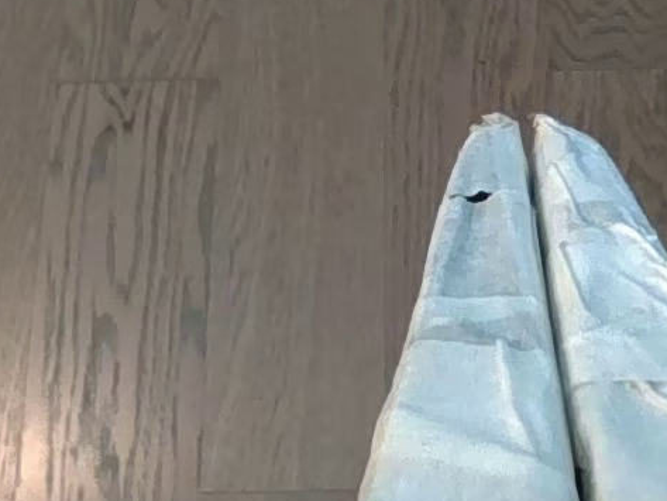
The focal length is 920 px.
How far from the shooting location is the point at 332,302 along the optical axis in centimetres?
66.4

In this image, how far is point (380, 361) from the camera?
64.7 cm

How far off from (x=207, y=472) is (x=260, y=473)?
0.036 m

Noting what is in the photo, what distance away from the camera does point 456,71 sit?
2.273 feet

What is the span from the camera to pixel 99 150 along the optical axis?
71.4 cm

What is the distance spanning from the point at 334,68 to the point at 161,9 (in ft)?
0.487

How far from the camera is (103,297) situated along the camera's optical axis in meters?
0.687

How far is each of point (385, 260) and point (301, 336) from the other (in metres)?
0.081

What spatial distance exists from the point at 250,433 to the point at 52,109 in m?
0.293

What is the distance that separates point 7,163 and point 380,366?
0.322 meters

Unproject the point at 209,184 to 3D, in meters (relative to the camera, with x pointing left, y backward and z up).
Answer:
(0.091, -0.697, 0.050)

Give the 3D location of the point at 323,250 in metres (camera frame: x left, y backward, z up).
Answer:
(0.006, -0.674, 0.000)

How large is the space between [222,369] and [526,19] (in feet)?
1.143

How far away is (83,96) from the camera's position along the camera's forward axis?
0.727m

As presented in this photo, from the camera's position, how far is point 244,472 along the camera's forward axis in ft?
2.115

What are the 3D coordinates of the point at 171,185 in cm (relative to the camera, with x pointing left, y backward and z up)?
(11.9, -70.0, 4.9)

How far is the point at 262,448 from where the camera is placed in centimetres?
64.7

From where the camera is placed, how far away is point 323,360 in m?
0.656
